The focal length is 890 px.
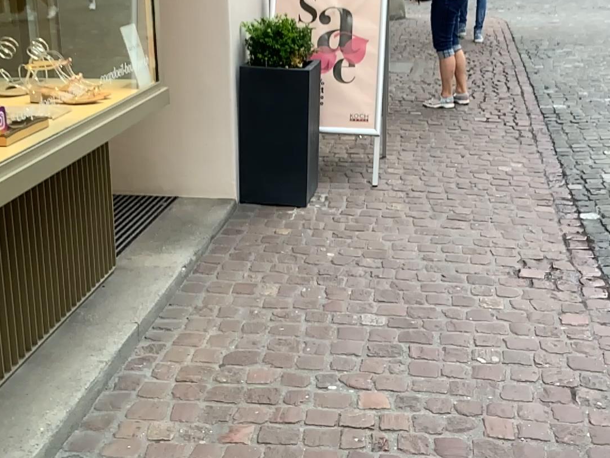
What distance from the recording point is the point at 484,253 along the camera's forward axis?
390 cm

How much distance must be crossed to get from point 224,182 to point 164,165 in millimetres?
313

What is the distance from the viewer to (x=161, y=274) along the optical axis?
11.5 feet

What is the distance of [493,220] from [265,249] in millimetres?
1159

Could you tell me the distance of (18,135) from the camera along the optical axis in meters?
2.40

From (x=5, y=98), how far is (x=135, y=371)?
96cm

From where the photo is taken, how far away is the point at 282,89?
14.3ft

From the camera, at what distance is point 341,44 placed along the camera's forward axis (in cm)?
486

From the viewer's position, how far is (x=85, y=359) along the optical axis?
9.29ft

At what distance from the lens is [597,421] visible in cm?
262

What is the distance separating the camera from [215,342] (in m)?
3.10

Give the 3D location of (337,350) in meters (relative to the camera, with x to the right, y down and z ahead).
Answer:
(0.11, 0.41, 3.05)

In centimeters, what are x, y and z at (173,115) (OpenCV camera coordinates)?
(-65, -56, 440)

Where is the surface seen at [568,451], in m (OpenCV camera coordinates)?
(0.73, 0.61, 2.48)

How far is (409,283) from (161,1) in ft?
6.06

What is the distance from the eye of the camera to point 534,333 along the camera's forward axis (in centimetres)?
316
